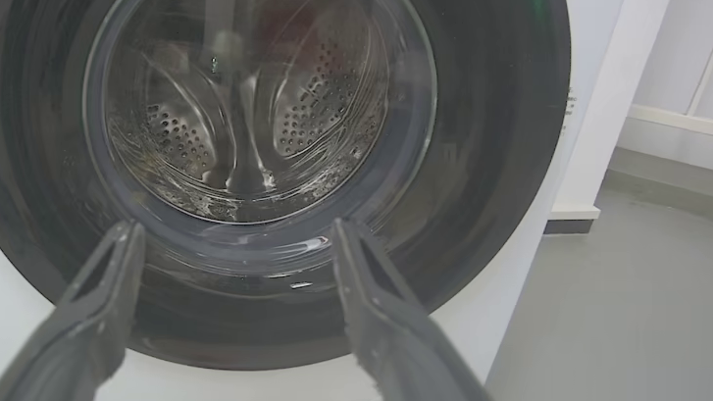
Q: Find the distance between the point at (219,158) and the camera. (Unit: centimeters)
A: 46.5 centimeters
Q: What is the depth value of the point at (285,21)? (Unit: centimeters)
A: 41.3 centimeters
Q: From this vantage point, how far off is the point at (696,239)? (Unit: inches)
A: 57.9 inches
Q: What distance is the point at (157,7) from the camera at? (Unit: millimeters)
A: 361 millimeters
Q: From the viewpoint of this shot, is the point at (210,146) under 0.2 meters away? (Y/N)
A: N
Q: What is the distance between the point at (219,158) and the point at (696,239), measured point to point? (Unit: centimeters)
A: 144.4 centimeters
